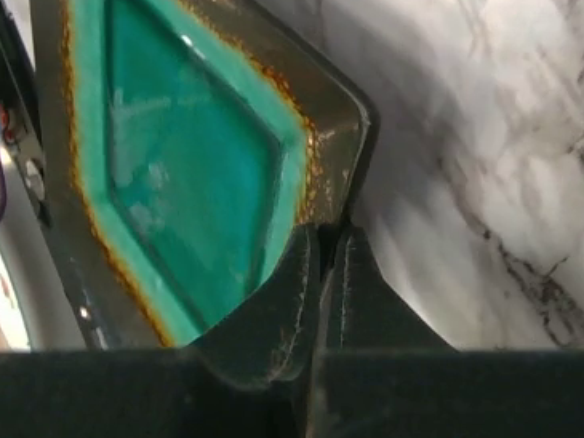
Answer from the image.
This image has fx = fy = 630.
Query: closer one? point (333, 122) / point (247, 314)
Options: point (247, 314) | point (333, 122)
Result: point (247, 314)
Query: the depth at the teal square plate located at (181, 139)?
Options: 15.6 centimetres | 31.7 centimetres | 45.2 centimetres | 22.3 centimetres
Result: 22.3 centimetres
Query: Camera distance of point (274, 192)?
Options: 40.8 centimetres | 17.9 centimetres | 11.9 centimetres | 27.0 centimetres
Result: 17.9 centimetres
